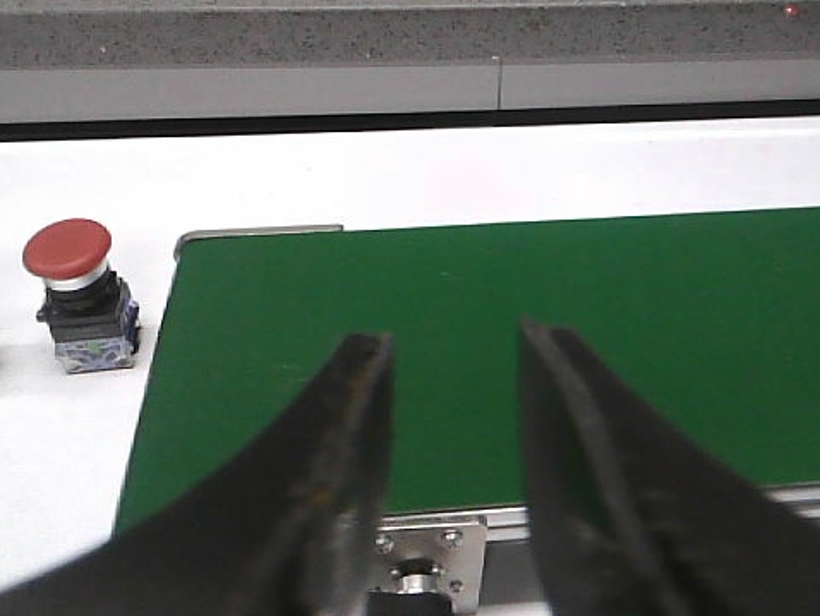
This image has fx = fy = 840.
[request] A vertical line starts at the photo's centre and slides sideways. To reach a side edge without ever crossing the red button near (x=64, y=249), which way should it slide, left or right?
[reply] right
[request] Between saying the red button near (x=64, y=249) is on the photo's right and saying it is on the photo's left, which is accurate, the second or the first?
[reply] the second
